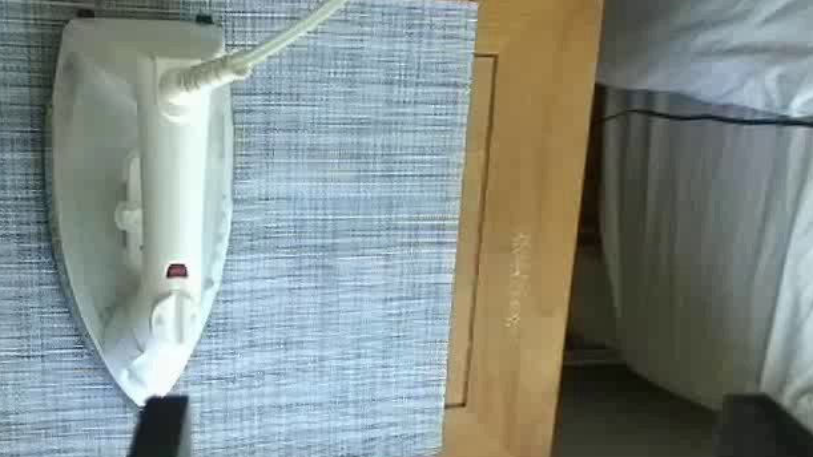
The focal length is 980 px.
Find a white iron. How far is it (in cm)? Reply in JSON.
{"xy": [143, 136], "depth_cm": 50.9}
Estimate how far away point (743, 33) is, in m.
0.851
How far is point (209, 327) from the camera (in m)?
0.656
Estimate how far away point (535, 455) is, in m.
0.755
